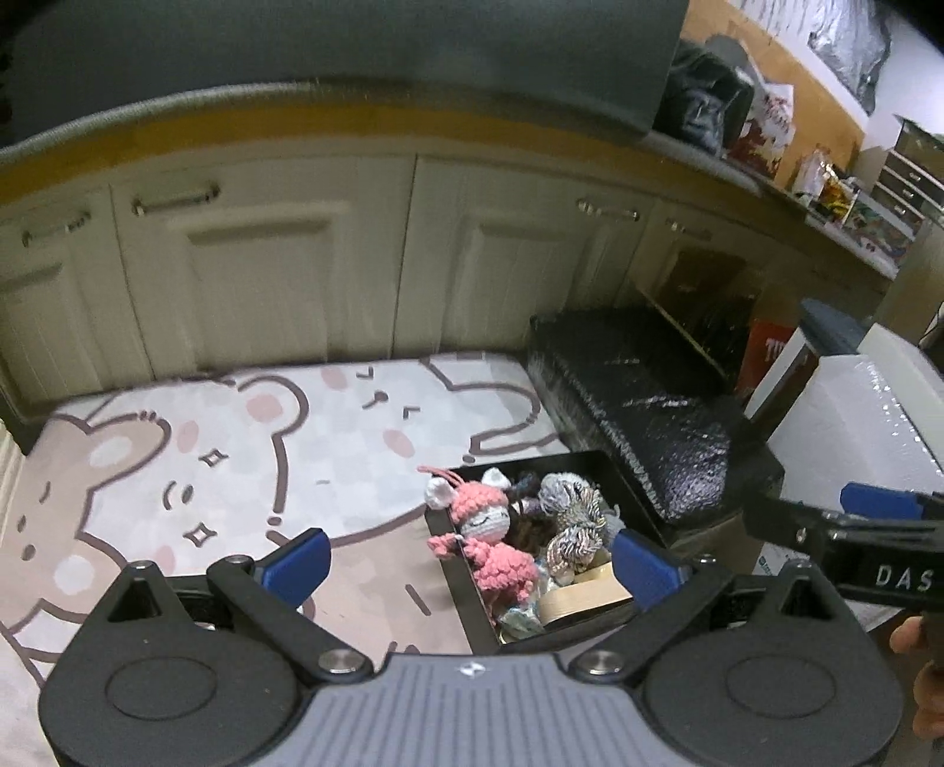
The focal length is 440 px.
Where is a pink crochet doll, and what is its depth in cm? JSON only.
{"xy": [502, 571], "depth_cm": 34.1}
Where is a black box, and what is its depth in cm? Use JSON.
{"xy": [591, 464], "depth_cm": 48.3}
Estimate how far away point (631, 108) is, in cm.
38.0
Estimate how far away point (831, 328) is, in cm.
43.0
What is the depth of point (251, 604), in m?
0.074
